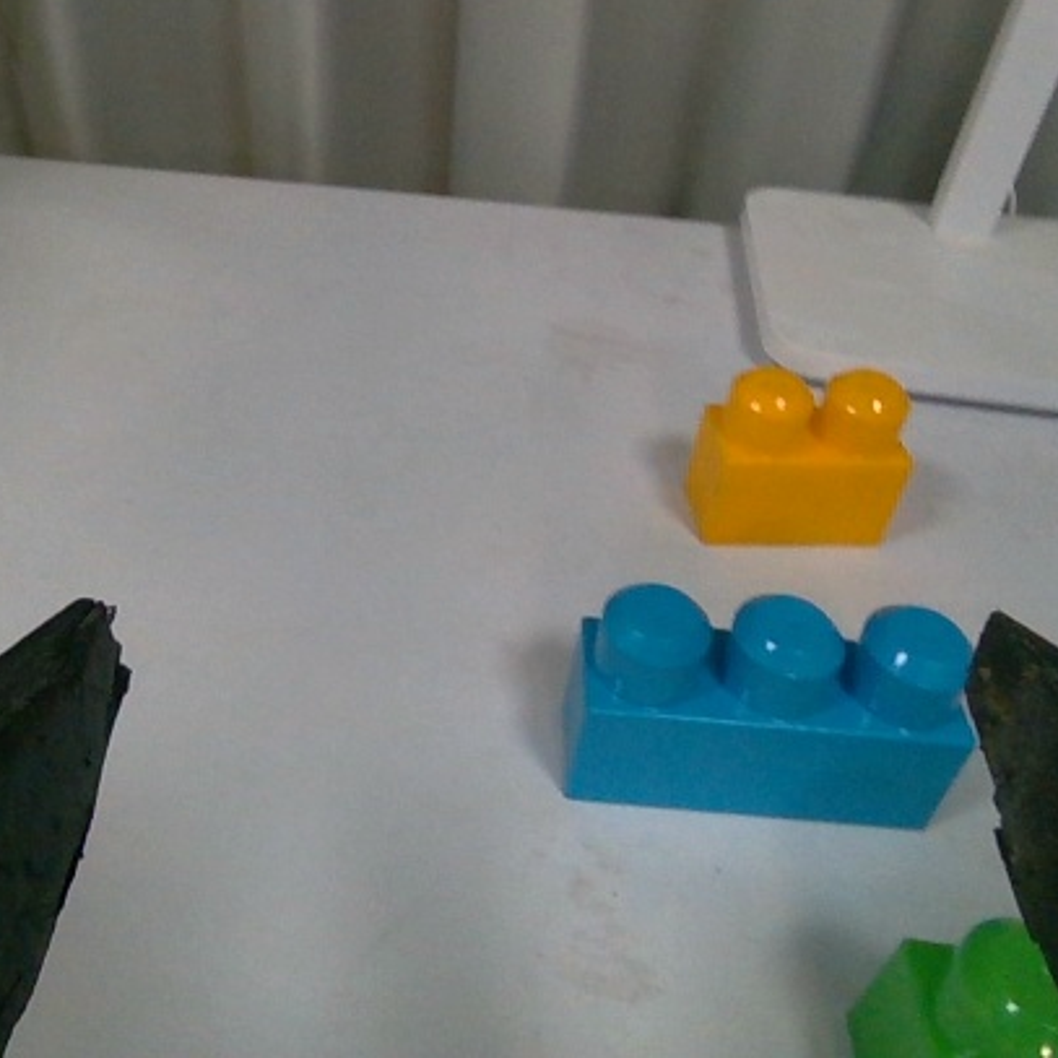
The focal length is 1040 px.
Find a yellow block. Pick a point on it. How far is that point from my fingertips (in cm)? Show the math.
Where the fingertips would meet: at (543, 637), depth ≈ 10.2 cm
Yellow block: at (799, 461), depth ≈ 33.8 cm
Ahead = object depth − fingertip depth = 33.8 − 10.2 = 23.6 cm
Right of the fingertips ≈ 10.7 cm
Down from the fingertips ≈ -1.4 cm
Straight-line distance = √(ahead² + right² + down²) = √(23.6² + 10.7² + (-1.4)²) = 26.0 cm
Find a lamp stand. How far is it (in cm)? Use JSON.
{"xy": [1002, 308], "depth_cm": 47.5}
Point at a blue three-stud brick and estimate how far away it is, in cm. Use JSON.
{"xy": [762, 708], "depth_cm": 25.1}
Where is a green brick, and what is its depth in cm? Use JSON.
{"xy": [960, 1004], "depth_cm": 18.8}
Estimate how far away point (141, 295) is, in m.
0.484
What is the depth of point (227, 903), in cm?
25.2
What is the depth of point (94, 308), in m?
0.474
